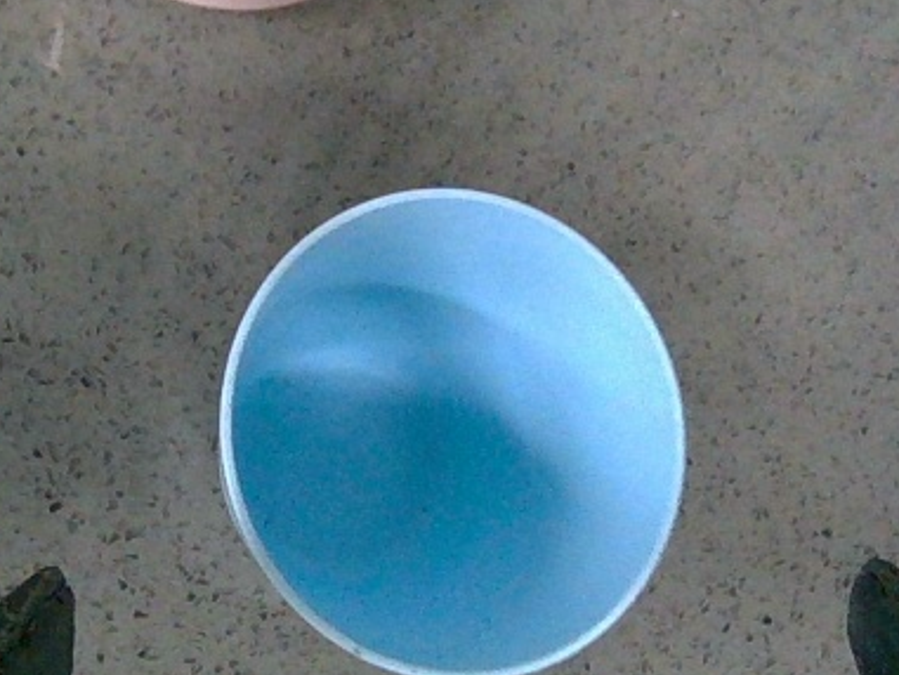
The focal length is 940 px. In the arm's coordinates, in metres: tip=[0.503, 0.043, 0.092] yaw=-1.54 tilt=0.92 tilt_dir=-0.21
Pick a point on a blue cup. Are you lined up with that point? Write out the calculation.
Blue cup: at (451, 426)
Going straight down, the gripper lands at: (351, 626)
Offset right in the image ≈ 0.041 m
Offset up in the image ≈ 0.054 m
Image right, in the arm's axes = (cos(yaw), sin(yaw)) = (cos(-1.54), sin(-1.54)) = (0.031, -1.000)
Image up, in the arm's axes = (-sin(yaw), cos(yaw)) = (1.000, 0.031)
Move = offset right * image right + offset up * image up = 0.041 * (0.031, -1.000) + 0.054 * (1.000, 0.031) = (0.055, -0.039) m
New position = tip + move = (0.503, 0.043) + (0.055, -0.039) = (0.558, 0.004) m
Distance to move = sqrt(0.055^2 + (-0.039)^2) = 0.067 m
Lined up (within 0.02 m)? 0.067 >= 0.02, so no
